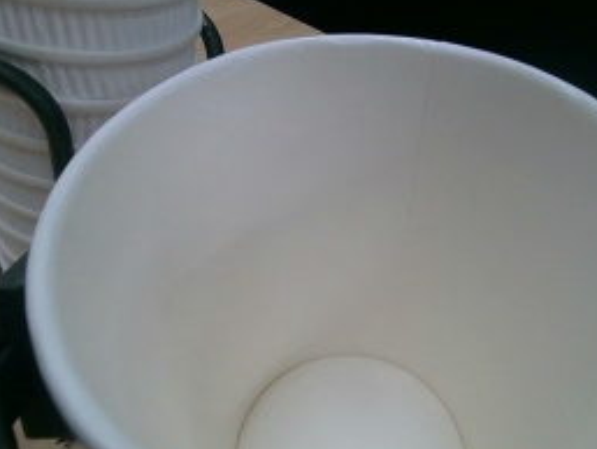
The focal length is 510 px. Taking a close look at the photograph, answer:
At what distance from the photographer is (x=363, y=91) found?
3.93 inches

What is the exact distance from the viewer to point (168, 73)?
0.518 feet

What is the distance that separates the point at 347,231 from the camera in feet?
0.403

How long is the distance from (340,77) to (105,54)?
0.075 metres

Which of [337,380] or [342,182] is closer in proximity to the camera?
[342,182]

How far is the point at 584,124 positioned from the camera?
0.083m

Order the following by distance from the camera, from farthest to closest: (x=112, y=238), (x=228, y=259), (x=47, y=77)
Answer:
1. (x=47, y=77)
2. (x=228, y=259)
3. (x=112, y=238)

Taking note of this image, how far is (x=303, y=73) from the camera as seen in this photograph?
0.097m

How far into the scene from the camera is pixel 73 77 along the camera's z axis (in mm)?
139

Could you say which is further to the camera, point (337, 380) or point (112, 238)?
point (337, 380)

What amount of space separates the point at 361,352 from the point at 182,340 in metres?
0.069

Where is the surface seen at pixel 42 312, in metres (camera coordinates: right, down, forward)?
(-0.033, 0.011, 0.064)

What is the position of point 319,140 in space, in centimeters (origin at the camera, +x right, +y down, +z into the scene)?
(0.4, -1.7, 10.5)

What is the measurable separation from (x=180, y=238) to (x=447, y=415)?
0.301 ft

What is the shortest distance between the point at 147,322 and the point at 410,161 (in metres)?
0.062

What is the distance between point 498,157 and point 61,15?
0.111m

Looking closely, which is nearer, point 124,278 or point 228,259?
point 124,278

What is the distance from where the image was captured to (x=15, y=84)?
13.1cm

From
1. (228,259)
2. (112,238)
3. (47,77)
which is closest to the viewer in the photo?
(112,238)

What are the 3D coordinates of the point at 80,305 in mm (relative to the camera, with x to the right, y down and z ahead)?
(-32, 12, 73)

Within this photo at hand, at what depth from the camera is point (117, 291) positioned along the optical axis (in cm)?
8.3

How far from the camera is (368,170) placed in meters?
0.111

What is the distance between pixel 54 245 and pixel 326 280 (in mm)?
76
